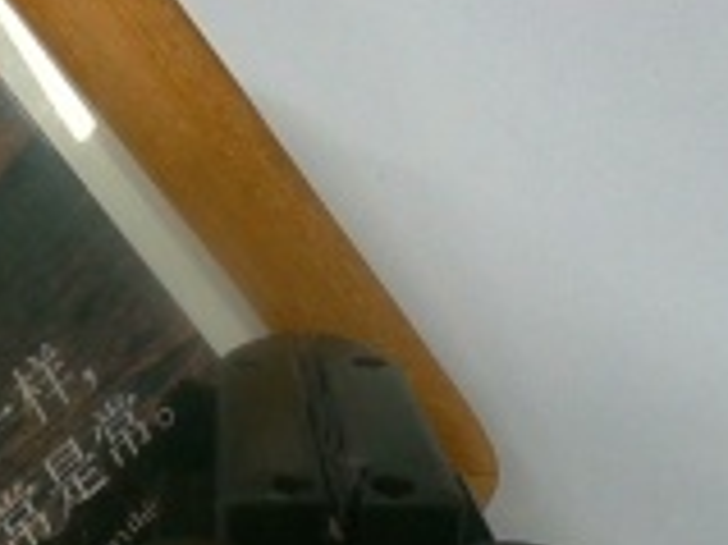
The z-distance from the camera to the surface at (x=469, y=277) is 157 mm.
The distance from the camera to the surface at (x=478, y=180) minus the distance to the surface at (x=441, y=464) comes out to 85 mm.
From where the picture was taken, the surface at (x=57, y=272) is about 100 mm away.
